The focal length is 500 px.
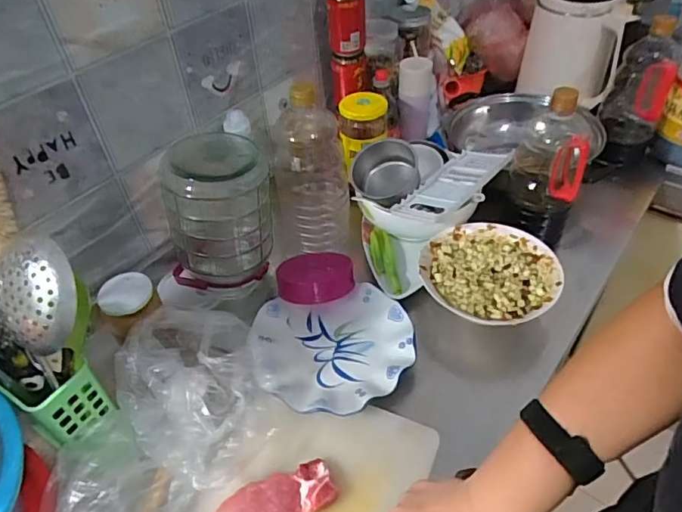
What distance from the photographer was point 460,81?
107.5 cm

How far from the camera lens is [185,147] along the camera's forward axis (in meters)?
0.694

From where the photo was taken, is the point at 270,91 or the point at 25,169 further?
the point at 270,91

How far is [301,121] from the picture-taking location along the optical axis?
73.8 centimetres

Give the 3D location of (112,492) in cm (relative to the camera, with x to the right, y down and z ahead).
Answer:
(-23.3, 24.1, 50.0)

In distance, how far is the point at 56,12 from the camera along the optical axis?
55.2cm

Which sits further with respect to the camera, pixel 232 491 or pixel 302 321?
pixel 302 321

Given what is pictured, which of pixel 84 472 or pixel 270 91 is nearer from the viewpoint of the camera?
pixel 84 472

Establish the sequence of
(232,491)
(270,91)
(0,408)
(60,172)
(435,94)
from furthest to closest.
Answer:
(435,94)
(270,91)
(60,172)
(232,491)
(0,408)

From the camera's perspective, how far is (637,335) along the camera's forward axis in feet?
1.275

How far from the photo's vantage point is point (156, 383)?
0.543 m

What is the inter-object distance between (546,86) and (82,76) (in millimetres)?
880

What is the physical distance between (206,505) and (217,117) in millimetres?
551

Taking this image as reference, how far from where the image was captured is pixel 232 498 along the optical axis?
0.556 m

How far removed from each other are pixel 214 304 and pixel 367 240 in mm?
275

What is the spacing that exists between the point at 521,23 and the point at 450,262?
65.3cm

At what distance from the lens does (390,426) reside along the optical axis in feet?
2.022

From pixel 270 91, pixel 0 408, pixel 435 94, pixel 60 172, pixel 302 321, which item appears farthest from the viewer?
pixel 435 94

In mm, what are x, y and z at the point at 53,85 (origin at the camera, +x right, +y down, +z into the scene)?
(-340, -201, 583)

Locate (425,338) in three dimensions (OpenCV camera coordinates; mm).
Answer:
(123, 120, 739)

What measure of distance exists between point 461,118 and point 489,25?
0.241 metres

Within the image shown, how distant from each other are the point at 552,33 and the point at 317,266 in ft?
2.174

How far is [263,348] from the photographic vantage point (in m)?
0.685
